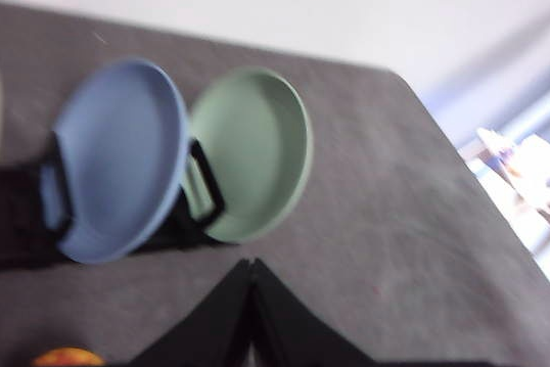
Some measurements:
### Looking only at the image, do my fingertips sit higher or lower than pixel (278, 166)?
lower

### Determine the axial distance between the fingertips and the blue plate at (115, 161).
about 0.341 m

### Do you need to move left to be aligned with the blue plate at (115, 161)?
yes

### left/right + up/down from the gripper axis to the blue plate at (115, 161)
left 0.137 m and down 0.075 m

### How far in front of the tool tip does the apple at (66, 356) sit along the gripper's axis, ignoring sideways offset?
about 0.194 m

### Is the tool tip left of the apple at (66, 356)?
no

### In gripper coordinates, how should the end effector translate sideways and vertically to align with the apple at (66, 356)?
left 0.147 m and down 0.191 m

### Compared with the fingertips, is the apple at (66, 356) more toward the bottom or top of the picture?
bottom

